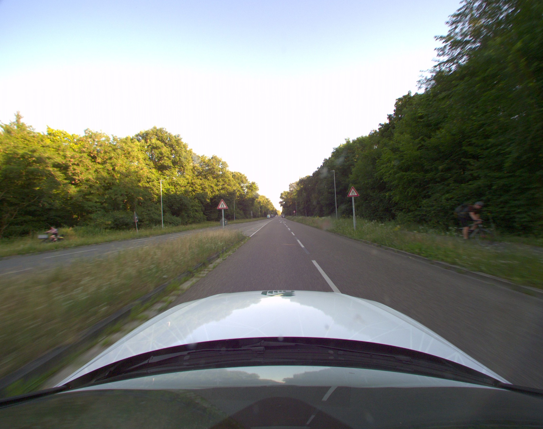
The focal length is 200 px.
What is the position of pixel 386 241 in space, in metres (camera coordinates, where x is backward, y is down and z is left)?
(-9.33, 1.26, -5.10)

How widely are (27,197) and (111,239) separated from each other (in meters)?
17.6

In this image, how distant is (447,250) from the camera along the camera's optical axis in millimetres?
6318

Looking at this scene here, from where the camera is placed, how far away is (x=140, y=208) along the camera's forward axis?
30752mm

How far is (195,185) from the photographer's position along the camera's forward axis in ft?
164

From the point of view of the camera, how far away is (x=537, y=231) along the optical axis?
812 centimetres

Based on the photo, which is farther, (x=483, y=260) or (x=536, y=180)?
(x=536, y=180)

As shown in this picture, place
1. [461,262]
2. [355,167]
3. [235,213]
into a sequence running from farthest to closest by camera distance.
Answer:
[235,213] → [355,167] → [461,262]

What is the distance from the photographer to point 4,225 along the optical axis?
2447 centimetres

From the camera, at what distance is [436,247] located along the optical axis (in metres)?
6.77

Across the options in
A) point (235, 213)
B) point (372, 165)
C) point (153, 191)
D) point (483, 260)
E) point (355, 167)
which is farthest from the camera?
point (235, 213)

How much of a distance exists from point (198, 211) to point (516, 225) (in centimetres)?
4732

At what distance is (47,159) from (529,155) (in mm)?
41370

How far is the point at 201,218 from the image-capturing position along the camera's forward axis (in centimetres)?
5129

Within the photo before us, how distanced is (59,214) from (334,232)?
117 ft

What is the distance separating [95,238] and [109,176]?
14113mm

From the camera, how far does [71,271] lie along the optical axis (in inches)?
179

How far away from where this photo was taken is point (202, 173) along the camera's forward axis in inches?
2338

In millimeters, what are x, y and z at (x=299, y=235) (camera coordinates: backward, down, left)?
(-15622, 1662, -1888)

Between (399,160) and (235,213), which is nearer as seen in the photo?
(399,160)

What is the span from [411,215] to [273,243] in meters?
10.9

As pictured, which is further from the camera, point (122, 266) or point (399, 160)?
point (399, 160)

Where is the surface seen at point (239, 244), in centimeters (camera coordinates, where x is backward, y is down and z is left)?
(-1079, 165, 191)
